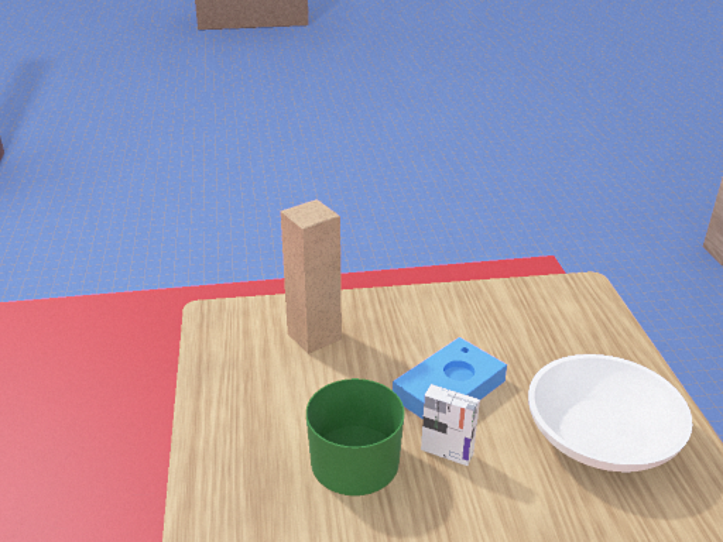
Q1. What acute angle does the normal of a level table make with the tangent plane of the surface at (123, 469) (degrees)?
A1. 90 degrees

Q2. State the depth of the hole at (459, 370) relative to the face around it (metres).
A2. 0.007 meters

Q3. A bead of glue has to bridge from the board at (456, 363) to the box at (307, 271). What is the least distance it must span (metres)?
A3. 0.084 meters

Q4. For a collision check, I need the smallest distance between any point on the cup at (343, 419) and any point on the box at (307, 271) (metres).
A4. 0.095 meters

